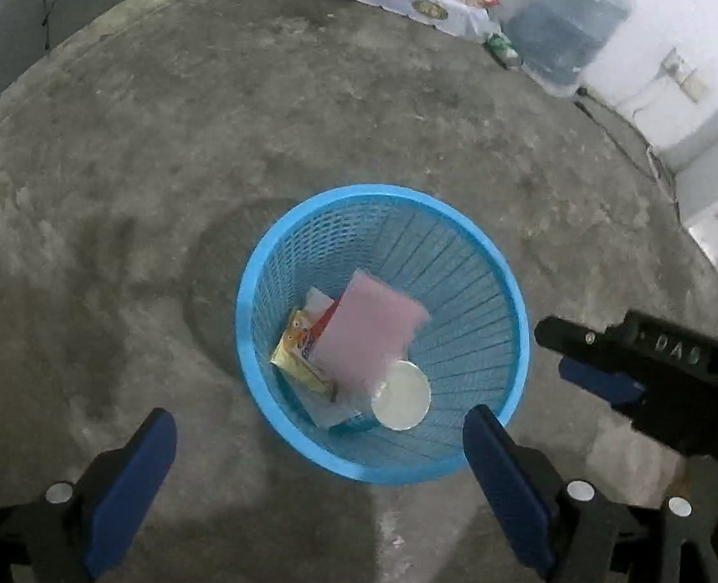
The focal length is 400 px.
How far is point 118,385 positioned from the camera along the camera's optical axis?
425 millimetres

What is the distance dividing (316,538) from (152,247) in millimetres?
449

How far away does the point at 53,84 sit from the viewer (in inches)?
21.29

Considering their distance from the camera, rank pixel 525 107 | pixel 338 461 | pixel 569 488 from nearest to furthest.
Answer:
1. pixel 569 488
2. pixel 338 461
3. pixel 525 107

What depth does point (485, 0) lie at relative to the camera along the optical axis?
0.814 m

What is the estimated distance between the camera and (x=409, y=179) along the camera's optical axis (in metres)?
0.641

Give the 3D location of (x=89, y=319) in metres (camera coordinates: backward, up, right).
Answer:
(-0.439, -0.035, -0.359)

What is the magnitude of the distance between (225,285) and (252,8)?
2.303 ft

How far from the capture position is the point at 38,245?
1.468 ft

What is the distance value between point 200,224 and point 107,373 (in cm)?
24.5

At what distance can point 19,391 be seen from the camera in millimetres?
377

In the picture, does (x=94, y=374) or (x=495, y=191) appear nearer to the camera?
(x=94, y=374)

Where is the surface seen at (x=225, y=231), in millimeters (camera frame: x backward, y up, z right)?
(-529, 85, -186)

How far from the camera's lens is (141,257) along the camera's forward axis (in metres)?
0.486

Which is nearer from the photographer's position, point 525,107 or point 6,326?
point 6,326

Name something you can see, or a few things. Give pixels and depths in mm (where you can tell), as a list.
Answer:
- concrete floor (127, 167): 523 mm
- pink sheet (371, 335)
- snack wrapper (299, 358)
- white lid (402, 394): 397 mm

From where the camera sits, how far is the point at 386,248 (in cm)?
42.5

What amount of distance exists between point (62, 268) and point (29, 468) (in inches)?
11.46
